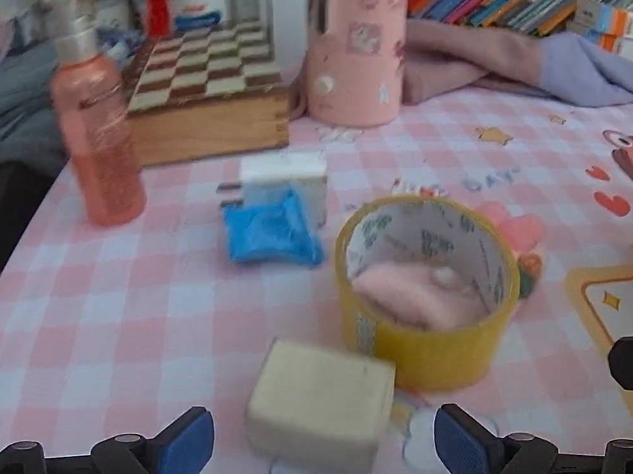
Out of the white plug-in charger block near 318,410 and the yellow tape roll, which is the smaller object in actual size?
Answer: white plug-in charger block
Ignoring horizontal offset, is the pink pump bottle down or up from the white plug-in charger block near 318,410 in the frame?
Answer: up
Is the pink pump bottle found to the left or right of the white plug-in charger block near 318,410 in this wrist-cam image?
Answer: left
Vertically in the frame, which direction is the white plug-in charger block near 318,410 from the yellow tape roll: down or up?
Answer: down
